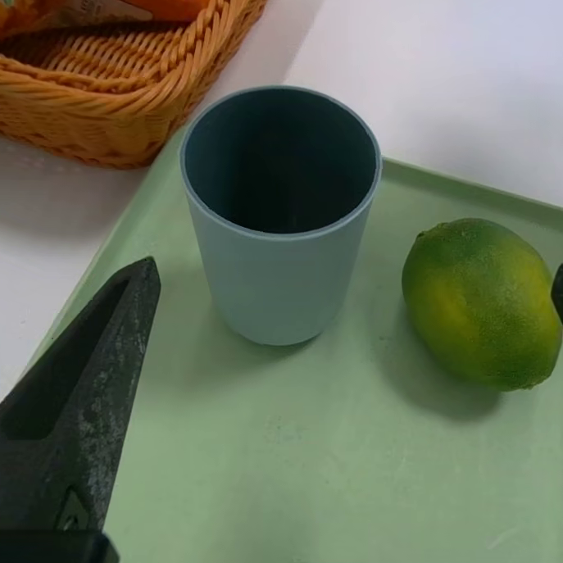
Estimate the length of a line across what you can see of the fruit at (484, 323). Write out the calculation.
Physical span ≈ 7.8 cm
Endpoints: (464, 219), (498, 390)
Apparent span = √((498 - 464)² + (390 - 219)²) = 174 px
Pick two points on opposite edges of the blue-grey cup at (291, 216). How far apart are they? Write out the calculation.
Physical span ≈ 11.3 cm
Endpoints: (265, 87), (316, 335)
Apparent span = √((316 - 265)² + (335 - 87)²) = 253 px
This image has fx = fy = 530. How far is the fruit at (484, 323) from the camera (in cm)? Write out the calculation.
Distance from the camera = focal length · physical span / apparent span = 530 · 7.8 / 174 = 23.8 cm
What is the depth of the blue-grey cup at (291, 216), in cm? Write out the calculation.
Distance from the camera = focal length · physical span / apparent span = 530 · 11.3 / 253 = 23.7 cm
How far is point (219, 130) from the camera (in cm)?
20.2
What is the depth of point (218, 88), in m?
0.361
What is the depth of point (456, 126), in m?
0.355
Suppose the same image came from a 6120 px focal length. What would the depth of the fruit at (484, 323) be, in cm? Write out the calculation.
Distance from the camera = focal length · physical span / apparent span = 6120 · 7.8 / 174 = 274.3 cm
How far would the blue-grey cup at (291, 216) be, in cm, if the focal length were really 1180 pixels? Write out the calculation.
Distance from the camera = focal length · physical span / apparent span = 1180 · 11.3 / 253 = 52.7 cm
